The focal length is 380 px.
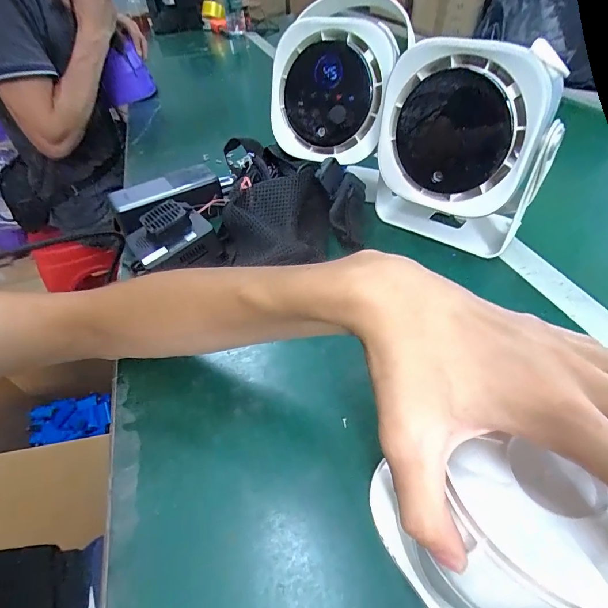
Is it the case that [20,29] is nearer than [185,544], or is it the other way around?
[185,544]

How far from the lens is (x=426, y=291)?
16.8cm

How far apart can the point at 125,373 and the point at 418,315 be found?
26.8 cm

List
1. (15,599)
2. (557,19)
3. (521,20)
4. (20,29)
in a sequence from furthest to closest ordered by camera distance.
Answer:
(521,20), (557,19), (20,29), (15,599)

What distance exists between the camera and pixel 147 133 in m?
0.758

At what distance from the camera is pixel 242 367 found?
0.326 m

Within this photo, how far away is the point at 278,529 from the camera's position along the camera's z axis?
235 millimetres

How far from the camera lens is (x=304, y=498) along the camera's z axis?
0.812 ft

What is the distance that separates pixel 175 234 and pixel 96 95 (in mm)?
609

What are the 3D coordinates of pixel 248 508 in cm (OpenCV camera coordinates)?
(-3.6, 13.2, 24.4)

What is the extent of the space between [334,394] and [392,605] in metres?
0.134

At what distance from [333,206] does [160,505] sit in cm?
34.4

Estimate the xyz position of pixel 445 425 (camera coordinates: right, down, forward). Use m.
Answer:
(0.056, 0.048, 0.150)

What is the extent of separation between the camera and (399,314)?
0.526ft

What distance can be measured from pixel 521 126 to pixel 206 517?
38.1cm

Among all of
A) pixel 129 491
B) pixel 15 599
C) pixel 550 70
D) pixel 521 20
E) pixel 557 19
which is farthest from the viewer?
pixel 521 20

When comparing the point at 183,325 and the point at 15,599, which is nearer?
the point at 183,325

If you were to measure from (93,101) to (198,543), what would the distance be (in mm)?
884

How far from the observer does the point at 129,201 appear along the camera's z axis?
43.5cm

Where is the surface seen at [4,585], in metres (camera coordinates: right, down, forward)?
(-0.272, 0.256, 0.343)

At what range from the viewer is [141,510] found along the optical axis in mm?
242

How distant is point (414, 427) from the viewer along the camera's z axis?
15.0 cm
